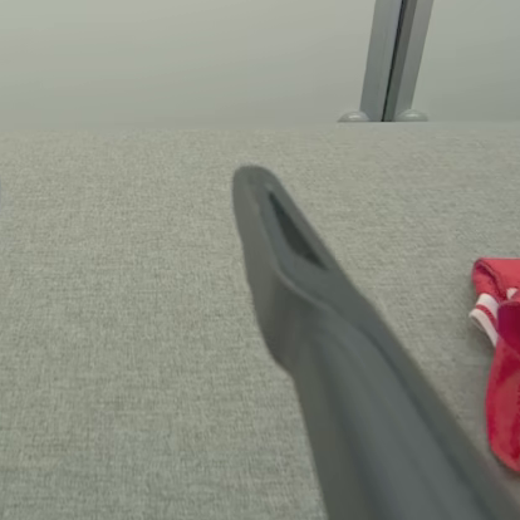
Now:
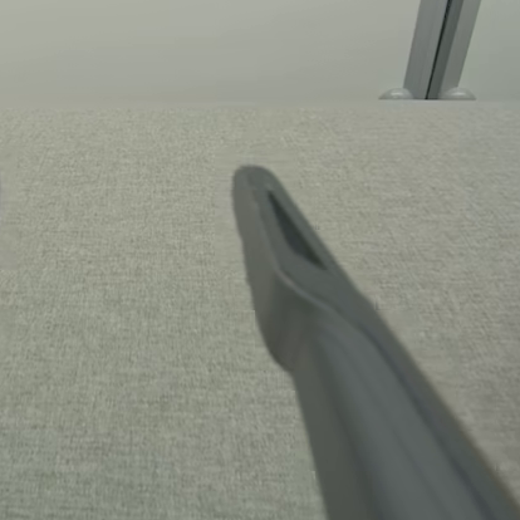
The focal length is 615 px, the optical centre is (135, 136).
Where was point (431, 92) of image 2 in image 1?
[386, 114]
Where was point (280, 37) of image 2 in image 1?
[242, 64]
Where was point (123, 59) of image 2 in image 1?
[93, 88]
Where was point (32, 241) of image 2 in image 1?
[0, 262]
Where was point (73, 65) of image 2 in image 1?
[45, 95]
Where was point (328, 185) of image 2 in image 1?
hidden
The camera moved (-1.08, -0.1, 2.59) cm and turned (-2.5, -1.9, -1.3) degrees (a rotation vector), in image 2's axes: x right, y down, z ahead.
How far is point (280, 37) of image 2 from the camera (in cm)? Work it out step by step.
Same point in image 1: (242, 64)
Lens distortion: small
Without the rotation = (242, 64) rotated by (2.5, 1.9, 1.3) degrees = (266, 39)
Disparity in x = 266 - 280 = -14 px
Pixels from centre = 266 - 135 = 131 px
Depth = (focal length * move right - pixels from centre * move ahead) / disparity = (615 * (-1.08) - 131 * 2.59) / (-14) = (-664.2 - 339.29) / (-14) = -1003.49 / (-14) = 71.7 cm
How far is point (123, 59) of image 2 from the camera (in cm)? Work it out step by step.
Same point in image 1: (93, 88)
Lens distortion: small
Without the rotation = (93, 88) rotated by (2.5, 1.9, 1.3) degrees = (115, 60)
Disparity in x = 115 - 123 = -8 px, too small to triangulate
Depth by eye ~ 75.4 cm
